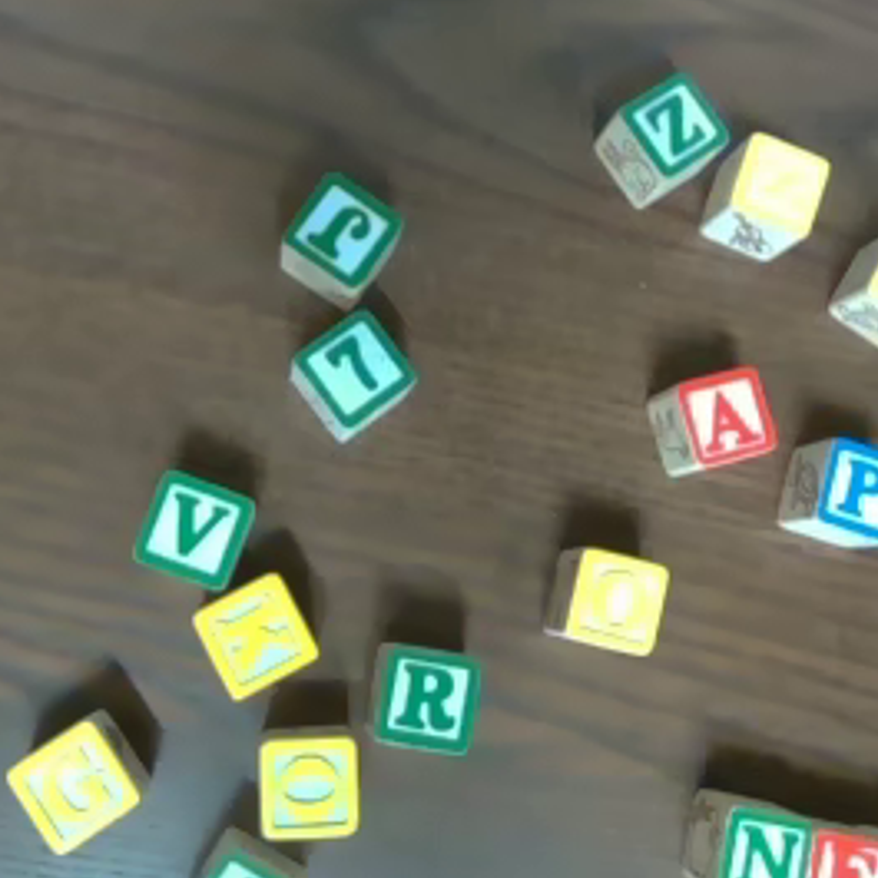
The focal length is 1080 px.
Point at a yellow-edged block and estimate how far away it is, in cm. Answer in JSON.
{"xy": [74, 783], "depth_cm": 32.4}
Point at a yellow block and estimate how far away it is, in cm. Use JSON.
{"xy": [250, 624], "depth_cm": 33.4}
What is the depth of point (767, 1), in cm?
41.2
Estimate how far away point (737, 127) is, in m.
0.405
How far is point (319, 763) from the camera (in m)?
0.332
